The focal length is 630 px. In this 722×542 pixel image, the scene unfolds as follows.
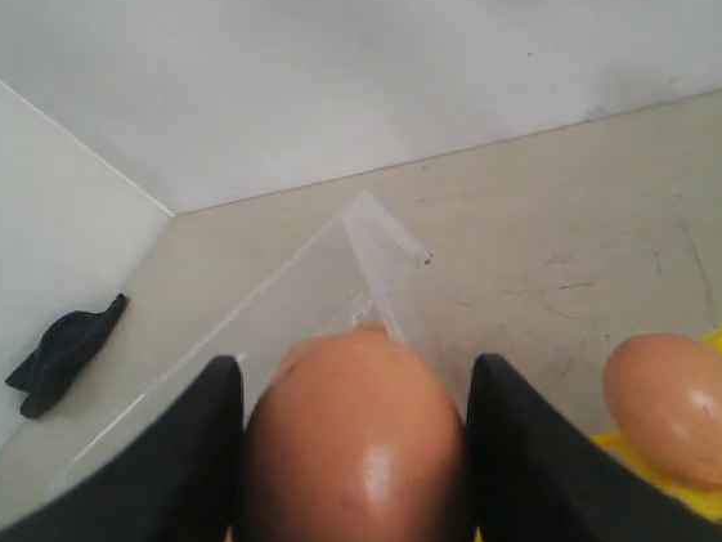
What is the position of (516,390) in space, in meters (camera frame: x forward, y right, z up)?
(0.104, 0.025, -0.019)

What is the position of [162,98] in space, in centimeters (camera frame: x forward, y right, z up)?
(72.0, -22.7, 19.8)

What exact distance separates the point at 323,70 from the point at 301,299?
19.8cm

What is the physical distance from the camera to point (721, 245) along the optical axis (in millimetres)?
302

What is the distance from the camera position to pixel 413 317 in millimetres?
425

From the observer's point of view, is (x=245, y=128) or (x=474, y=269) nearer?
(x=474, y=269)

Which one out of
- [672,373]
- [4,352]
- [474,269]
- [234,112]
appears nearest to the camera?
[672,373]

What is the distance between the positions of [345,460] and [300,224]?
59.7 cm

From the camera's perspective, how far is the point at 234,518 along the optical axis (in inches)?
4.19

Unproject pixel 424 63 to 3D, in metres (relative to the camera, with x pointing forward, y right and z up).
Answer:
(0.464, 0.047, 0.154)

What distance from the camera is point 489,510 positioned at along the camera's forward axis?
0.356ft

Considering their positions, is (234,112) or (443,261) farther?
(234,112)

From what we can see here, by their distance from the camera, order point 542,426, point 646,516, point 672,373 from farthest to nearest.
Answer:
point 672,373 → point 542,426 → point 646,516

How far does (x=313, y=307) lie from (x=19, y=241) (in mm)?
690

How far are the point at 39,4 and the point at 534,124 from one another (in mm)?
549

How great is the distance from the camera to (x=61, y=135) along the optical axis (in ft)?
3.243

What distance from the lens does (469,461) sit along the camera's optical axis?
110 millimetres

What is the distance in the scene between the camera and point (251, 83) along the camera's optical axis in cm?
59.9

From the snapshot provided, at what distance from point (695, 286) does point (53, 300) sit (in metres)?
0.954

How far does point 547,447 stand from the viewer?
3.45 inches

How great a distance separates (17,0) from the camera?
68.8 cm

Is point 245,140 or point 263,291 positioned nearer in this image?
point 263,291

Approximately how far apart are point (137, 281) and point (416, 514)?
0.986 meters
